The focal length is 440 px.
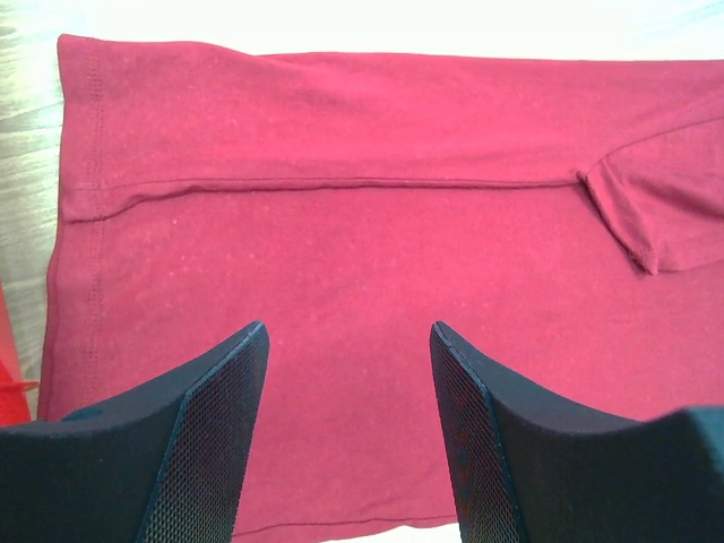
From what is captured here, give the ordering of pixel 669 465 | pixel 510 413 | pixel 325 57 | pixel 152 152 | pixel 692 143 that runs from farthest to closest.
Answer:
pixel 692 143 > pixel 325 57 > pixel 152 152 > pixel 510 413 > pixel 669 465

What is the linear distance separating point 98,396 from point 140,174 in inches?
5.98

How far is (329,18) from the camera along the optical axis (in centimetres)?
36.7

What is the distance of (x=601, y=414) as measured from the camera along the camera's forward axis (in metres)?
0.074

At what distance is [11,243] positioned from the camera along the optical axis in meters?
0.286

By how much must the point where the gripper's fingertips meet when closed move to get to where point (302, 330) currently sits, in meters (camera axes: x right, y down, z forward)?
(-0.037, 0.019, 0.159)

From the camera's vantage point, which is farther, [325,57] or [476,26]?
[476,26]

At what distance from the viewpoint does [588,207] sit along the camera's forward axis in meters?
0.374

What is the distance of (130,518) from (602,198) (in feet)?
1.307

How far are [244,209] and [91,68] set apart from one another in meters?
0.153

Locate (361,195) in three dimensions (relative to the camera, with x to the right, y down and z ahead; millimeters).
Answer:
(-3, -62, 337)

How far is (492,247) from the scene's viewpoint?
34.9 cm

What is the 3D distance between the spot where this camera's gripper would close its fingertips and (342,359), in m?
0.166

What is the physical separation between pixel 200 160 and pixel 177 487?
11.23 inches

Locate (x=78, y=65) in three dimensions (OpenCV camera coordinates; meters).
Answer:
(-0.207, -0.153, 0.316)

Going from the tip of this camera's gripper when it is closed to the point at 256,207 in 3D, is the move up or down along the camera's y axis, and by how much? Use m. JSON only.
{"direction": "up", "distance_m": 0.069}

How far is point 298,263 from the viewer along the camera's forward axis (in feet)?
1.042

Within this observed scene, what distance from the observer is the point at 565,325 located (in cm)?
34.9

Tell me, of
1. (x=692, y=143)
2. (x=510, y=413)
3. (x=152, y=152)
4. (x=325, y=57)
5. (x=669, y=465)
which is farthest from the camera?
(x=692, y=143)

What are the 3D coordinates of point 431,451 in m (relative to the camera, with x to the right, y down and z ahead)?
(0.047, 0.123, 0.310)

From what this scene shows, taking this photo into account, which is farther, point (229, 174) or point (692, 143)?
point (692, 143)

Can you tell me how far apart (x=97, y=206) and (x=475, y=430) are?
304 millimetres

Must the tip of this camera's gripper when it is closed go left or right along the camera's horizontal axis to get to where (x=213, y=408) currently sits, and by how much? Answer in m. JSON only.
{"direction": "left", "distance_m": 0.027}

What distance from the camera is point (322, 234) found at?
0.325 m

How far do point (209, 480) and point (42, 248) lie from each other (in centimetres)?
27.1

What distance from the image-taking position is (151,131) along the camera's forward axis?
0.319m
